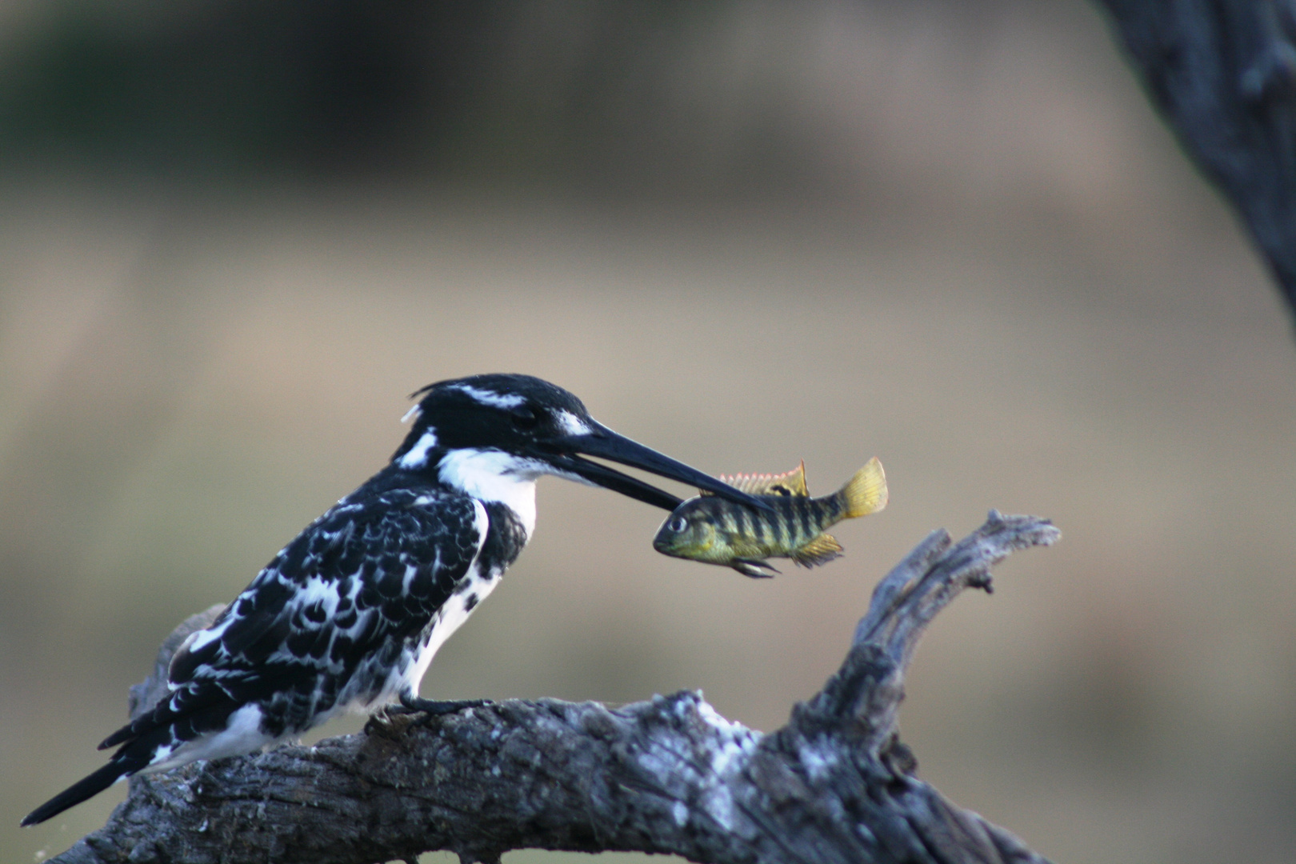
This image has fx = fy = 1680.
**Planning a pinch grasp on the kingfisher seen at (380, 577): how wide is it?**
6.9 cm

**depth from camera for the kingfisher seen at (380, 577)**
47.6 cm

